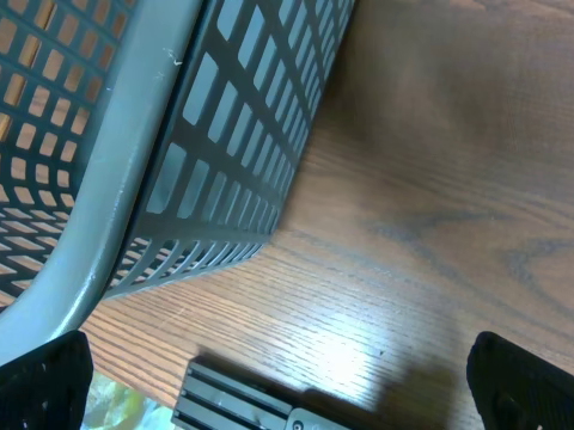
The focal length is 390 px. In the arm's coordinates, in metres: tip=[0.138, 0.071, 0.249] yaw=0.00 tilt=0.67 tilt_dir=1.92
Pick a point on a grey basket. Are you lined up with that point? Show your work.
Grey basket: at (95, 171)
Spot straight below the gripper: (354, 303)
Gap right in the image ≈ -0.048 m
Gap up in the image ≈ 0.046 m
Image right, in the arm's axes = (cos(yaw), sin(yaw)) = (cos(0.00), sin(0.00)) = (1.000, 0.000)
Image up, in the arm's axes = (-sin(yaw), cos(yaw)) = (0.000, 1.000)
Move = gap right × image right + gap up × image up = -0.048 × (1.000, 0.000) + 0.046 × (0.000, 1.000) = (-0.048, 0.046) m
New position = tip + move = (0.138, 0.071) + (-0.048, 0.046) = (0.090, 0.117) m
Distance to move = √((-0.048)² + 0.046²) = 0.066 m
Lined up (within 0.02 m)? 0.066 ≥ 0.02, so no
